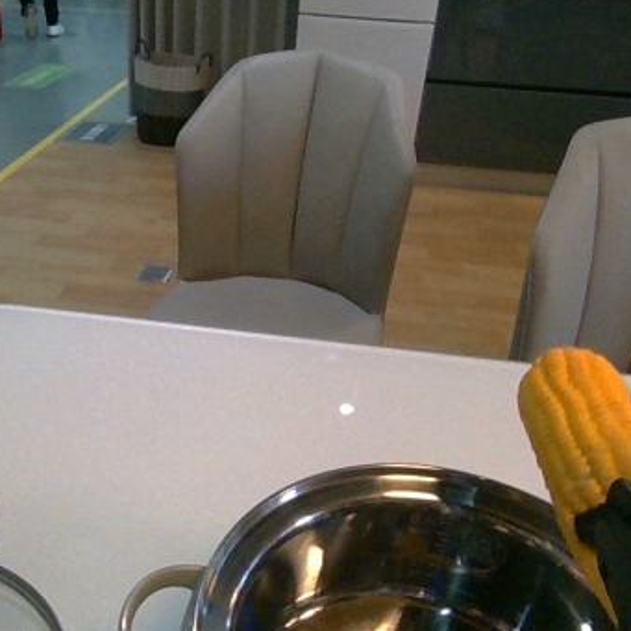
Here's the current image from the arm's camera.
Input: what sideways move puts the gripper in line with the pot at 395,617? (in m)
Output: Around 0.092 m right.
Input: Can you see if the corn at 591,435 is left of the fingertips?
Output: No
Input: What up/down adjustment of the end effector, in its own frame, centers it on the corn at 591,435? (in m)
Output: Go 0.108 m down.
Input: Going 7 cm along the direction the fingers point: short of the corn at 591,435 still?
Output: Yes
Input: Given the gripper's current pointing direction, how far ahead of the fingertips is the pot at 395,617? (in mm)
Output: The pot at 395,617: 215 mm.
